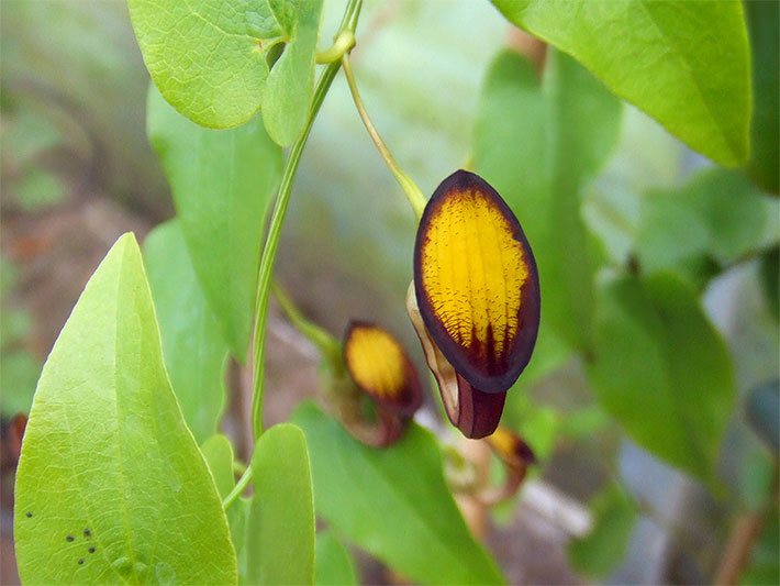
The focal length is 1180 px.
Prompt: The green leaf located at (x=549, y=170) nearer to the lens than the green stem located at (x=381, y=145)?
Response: No.

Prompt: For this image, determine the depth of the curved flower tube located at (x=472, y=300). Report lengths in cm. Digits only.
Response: 10.8

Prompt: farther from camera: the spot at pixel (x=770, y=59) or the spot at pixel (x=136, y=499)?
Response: spot at pixel (x=770, y=59)

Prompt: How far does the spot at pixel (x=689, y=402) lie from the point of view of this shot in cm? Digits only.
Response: 20.3

